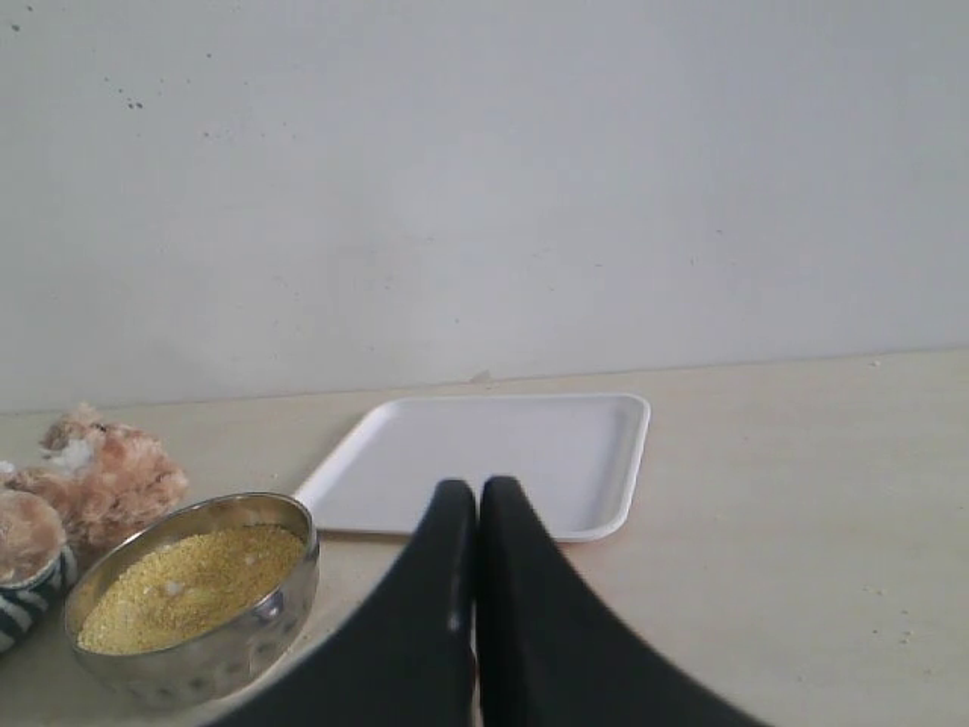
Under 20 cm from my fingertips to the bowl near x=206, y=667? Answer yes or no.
no

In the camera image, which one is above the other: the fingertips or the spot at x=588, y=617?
the fingertips

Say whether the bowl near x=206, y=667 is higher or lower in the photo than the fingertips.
lower

